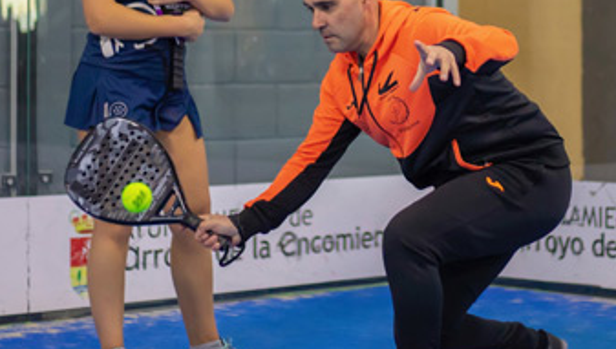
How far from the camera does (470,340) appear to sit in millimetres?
3643

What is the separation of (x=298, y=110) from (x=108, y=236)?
2.17m

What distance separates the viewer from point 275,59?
19.2 ft

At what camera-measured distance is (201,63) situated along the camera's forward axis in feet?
18.5

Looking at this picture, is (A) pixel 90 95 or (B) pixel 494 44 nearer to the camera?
(B) pixel 494 44

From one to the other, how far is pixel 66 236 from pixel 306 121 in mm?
1310

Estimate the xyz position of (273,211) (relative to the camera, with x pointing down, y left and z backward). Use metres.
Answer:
(0.09, 0.09, -3.45)

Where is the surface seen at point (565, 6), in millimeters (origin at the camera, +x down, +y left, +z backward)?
(-797, -1220, -6516)

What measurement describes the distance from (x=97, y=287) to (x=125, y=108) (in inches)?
20.2

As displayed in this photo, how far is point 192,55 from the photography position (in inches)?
221

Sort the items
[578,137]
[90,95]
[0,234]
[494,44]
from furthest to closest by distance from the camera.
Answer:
[578,137] → [0,234] → [90,95] → [494,44]

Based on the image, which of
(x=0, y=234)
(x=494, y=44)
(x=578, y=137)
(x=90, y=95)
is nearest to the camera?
(x=494, y=44)

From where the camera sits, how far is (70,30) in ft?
17.0

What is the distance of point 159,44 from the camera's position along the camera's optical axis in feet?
12.8

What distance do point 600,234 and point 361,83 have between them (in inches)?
103

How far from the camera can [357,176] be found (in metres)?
6.16

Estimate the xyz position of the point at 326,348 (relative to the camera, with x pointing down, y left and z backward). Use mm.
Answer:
(586, -61, -4647)

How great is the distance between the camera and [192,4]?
388cm

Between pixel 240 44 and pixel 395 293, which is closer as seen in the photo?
pixel 395 293

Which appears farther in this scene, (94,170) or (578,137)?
(578,137)

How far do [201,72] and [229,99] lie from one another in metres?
0.17

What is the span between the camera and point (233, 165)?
18.8 ft

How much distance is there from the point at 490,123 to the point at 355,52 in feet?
1.26
